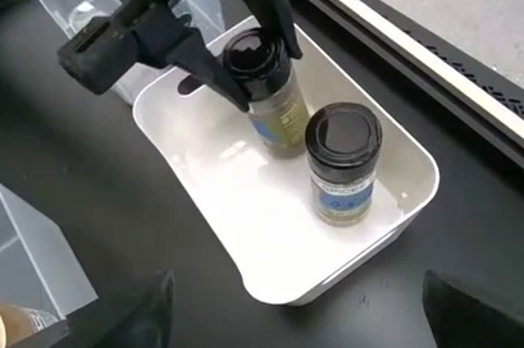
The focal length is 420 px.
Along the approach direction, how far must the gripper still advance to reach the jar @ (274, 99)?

Estimated 7.7 in.

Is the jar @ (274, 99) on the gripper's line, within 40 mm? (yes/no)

yes

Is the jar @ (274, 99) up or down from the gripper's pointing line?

Shift up.

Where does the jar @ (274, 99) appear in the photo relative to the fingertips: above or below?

The jar @ (274, 99) appears above the fingertips in the photo.

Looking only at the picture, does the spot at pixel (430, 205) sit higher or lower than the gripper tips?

In the picture, the spot at pixel (430, 205) appears higher than the gripper tips.

